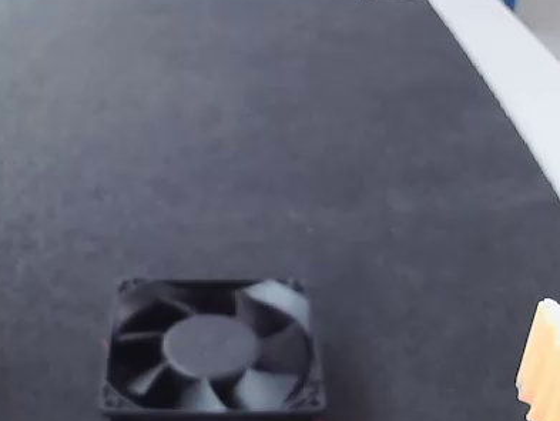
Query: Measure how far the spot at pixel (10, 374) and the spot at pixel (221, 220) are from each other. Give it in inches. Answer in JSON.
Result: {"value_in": 6.9}
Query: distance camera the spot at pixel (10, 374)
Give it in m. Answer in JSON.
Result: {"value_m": 0.359}
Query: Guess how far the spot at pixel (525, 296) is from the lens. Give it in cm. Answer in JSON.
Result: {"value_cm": 43.6}
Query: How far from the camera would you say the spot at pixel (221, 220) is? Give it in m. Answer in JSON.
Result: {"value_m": 0.487}
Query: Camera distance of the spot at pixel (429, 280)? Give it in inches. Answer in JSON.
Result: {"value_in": 17.5}
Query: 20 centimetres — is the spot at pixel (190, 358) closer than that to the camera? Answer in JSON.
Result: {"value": false}
